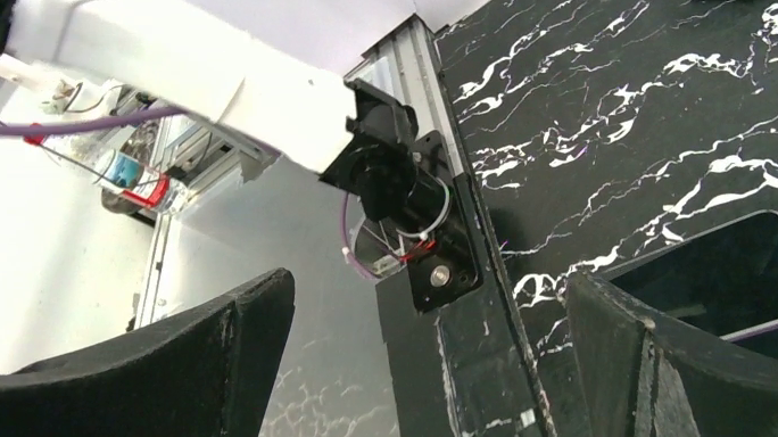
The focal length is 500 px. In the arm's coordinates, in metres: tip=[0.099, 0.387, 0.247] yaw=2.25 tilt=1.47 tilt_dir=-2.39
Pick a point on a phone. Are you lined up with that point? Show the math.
Phone: at (731, 281)
Going straight down, the gripper lands at: (641, 412)
Error right in the picture: about 0.074 m
Error up in the picture: about 0.068 m
Picture right, in the arm's axes = (cos(yaw), sin(yaw)) = (cos(2.25), sin(2.25)) = (-0.628, 0.778)
Picture up, in the arm's axes = (-sin(yaw), cos(yaw)) = (-0.778, -0.628)
Move = error right * picture right + error up * picture up = 0.074 * (-0.628, 0.778) + 0.068 * (-0.778, -0.628) = (-0.099, 0.015) m
Target = tip + move = (0.099, 0.387) + (-0.099, 0.015) = (0.000, 0.402) m
Length of the move = sqrt((-0.099)^2 + 0.015^2) = 0.100 m
Lined up (within 0.02 m)? 0.100 >= 0.02, so no
